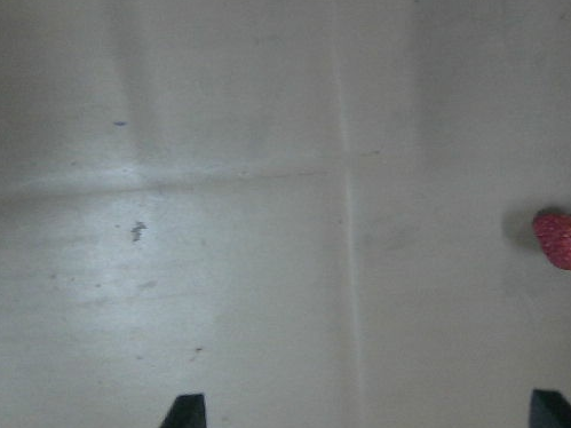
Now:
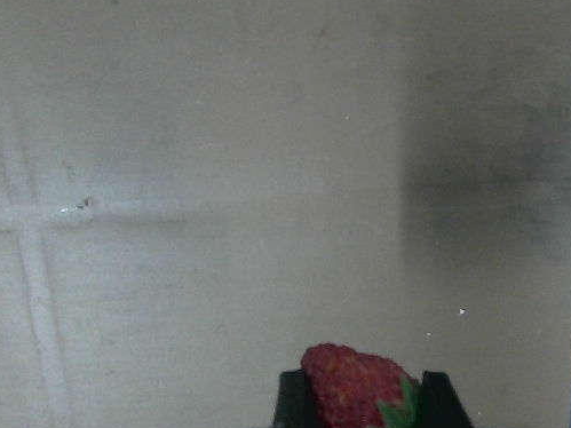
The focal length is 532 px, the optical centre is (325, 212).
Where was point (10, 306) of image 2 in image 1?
[322, 230]
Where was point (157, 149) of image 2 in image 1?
[438, 108]
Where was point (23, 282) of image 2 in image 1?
[333, 212]
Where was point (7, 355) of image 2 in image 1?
[316, 268]
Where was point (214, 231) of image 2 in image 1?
[474, 167]
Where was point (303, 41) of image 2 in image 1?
[548, 23]
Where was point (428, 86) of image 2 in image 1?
out of view
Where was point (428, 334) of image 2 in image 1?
out of view
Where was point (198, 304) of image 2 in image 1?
[458, 223]
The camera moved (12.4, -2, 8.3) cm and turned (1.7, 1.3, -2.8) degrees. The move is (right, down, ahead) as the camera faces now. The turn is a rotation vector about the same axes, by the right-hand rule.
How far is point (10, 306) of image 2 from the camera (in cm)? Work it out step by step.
Match in image 1: (322, 230)
Lens distortion: small
With the camera's turn undone = (322, 230) rotated by (-1.7, -1.3, 2.8) degrees = (309, 245)
Disparity in x = 309 - 10 = 299 px
Pixels from centre = 309 - 325 = -16 px
Depth = (focal length * move right - pixels from centre * move ahead) / disparity = (532 * 12.4 - (-16) * 8.3) / 299 = (6596.8 - (-132.8)) / 299 = 6729.6 / 299 = 22.5 cm
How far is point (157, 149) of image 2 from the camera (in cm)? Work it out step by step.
Match in image 1: (438, 108)
Lens distortion: small
With the camera's turn undone = (438, 108) rotated by (-1.7, -1.3, 2.8) degrees = (429, 130)
Disparity in x = 429 - 157 = 272 px
Pixels from centre = 429 - 325 = 104 px
Depth = (focal length * move right - pixels from centre * move ahead) / disparity = (532 * 12.4 - 104 * 8.3) / 272 = (6596.8 - 863.2) / 272 = 5733.6 / 272 = 21.1 cm
